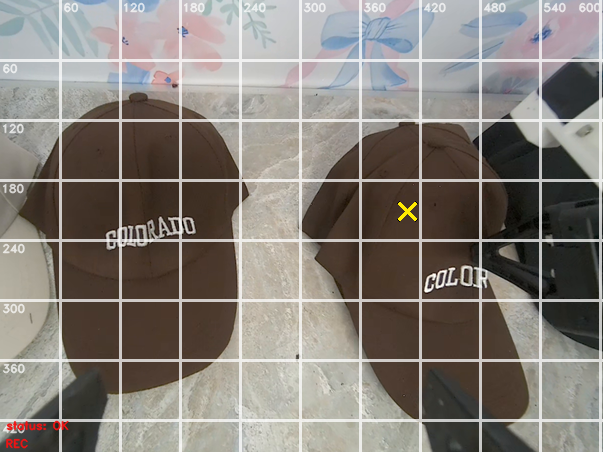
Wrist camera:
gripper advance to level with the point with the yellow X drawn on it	18.7 centimetres
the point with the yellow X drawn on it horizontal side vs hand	right
